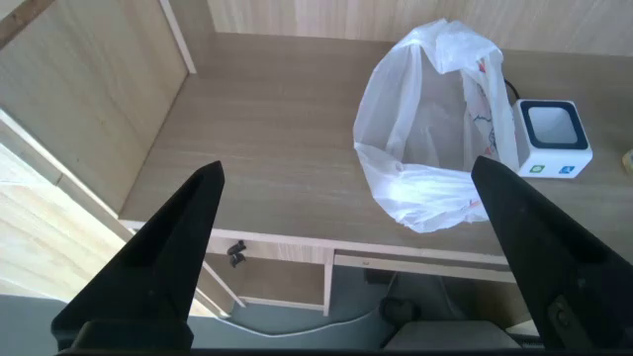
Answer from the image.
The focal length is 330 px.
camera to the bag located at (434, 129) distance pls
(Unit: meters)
~0.550 m
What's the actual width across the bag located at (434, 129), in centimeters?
~22.5 cm
